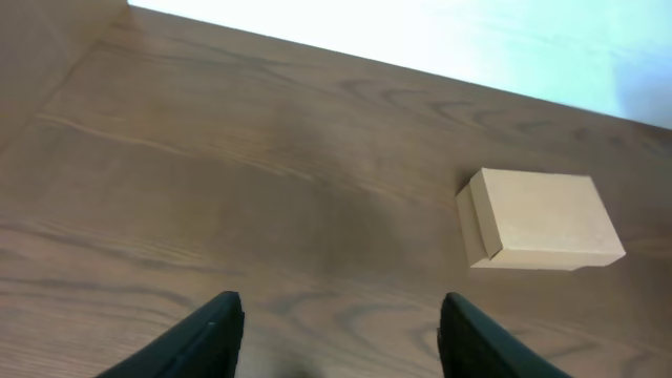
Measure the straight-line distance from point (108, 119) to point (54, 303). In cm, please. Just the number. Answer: 32.6
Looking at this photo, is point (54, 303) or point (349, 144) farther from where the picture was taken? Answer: point (349, 144)
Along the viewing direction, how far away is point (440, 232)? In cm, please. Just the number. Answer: 58.9
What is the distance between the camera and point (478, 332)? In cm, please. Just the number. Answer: 7.1
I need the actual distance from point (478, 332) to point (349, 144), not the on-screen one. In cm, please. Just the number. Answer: 60.0
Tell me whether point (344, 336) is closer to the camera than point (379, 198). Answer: Yep.
